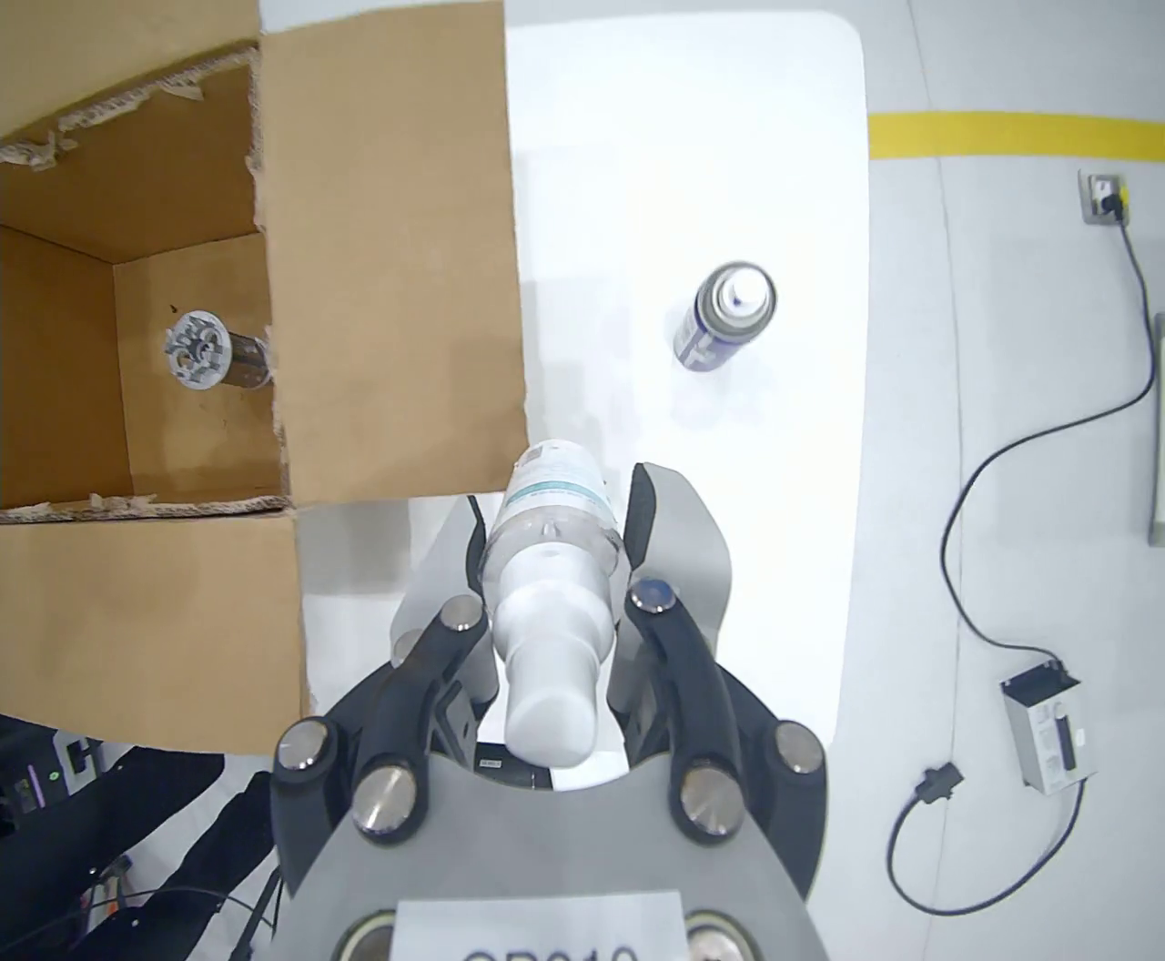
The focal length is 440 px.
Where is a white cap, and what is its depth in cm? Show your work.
Position in the image: (746, 288)
Opposite edges: (744, 267), (744, 317)
Size in the image = 317 - 267 = 50 px
Physical size ≈ 2.7 cm
Depth = focal length * physical size / size in the image = 440 * 2.7 / 50 = 23.8 cm
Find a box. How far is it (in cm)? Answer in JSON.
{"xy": [313, 185], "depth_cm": 20.7}
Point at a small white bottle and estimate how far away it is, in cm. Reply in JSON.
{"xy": [556, 571], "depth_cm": 8.6}
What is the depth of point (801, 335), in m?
0.333
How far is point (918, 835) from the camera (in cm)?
85.3
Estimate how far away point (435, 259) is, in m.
0.207
